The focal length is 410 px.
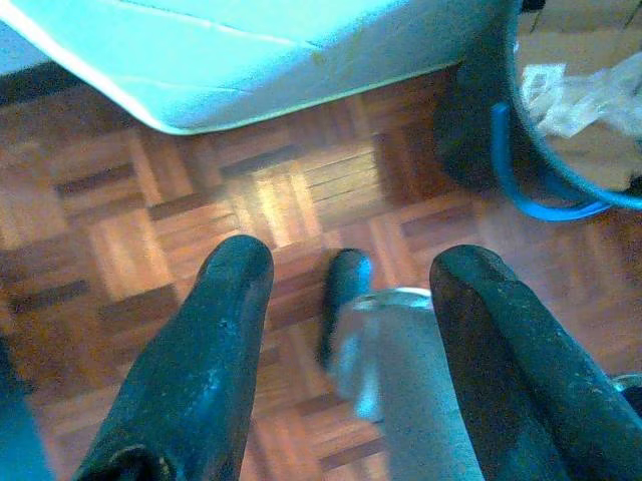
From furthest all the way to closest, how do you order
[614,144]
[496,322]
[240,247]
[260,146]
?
[260,146] → [614,144] → [240,247] → [496,322]

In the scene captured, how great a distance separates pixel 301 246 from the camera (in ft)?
2.07

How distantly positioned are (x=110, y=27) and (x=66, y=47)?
0.04m

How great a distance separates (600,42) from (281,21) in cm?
38.3

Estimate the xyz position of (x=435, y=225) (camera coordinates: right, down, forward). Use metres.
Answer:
(0.189, -0.027, 0.649)

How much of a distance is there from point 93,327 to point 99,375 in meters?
0.08

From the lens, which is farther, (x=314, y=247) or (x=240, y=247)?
(x=314, y=247)

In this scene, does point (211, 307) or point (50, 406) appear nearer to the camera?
point (211, 307)

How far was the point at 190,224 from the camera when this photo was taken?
629mm

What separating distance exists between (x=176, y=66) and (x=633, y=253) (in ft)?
2.46

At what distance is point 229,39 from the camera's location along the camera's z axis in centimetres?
37.5

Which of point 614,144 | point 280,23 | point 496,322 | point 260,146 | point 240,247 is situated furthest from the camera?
point 260,146

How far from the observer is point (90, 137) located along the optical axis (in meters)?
0.63

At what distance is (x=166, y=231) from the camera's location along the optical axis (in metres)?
0.63

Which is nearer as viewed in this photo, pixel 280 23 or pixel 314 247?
pixel 280 23

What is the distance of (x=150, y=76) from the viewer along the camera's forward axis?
15.88 inches

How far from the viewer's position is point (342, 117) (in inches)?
25.05

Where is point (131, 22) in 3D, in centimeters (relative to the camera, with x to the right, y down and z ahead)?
(-14.5, -17.2, 31.3)

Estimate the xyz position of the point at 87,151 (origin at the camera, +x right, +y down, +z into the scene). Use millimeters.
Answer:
(-363, -144, 635)

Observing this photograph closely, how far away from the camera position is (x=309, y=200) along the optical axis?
2.083 feet

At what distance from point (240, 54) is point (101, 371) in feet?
1.73

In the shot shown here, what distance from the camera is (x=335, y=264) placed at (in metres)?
0.63

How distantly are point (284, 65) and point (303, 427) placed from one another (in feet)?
1.76
